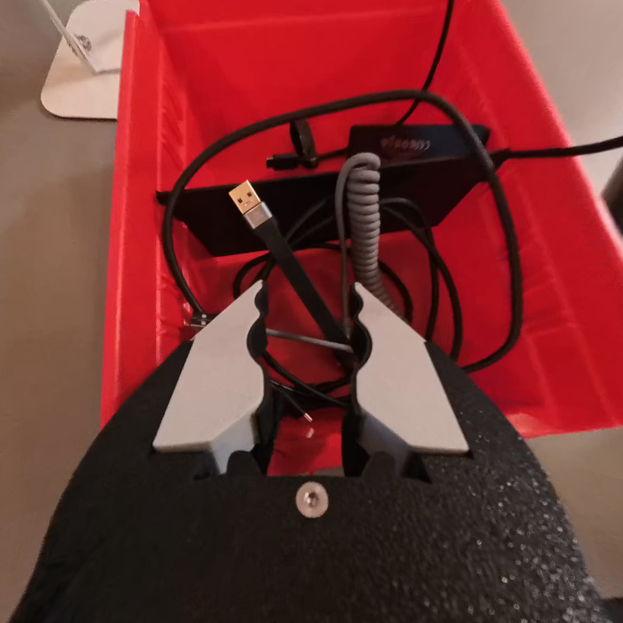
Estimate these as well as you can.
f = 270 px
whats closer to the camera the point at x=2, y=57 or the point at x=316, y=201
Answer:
The point at x=316, y=201
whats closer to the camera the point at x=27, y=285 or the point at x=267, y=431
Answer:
The point at x=267, y=431
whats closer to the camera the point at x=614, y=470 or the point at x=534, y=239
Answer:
The point at x=534, y=239
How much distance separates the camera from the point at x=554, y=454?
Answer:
~19.0 cm
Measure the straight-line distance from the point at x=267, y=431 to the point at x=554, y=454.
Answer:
~22.3 cm
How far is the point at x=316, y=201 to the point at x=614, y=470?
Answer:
~27.1 cm
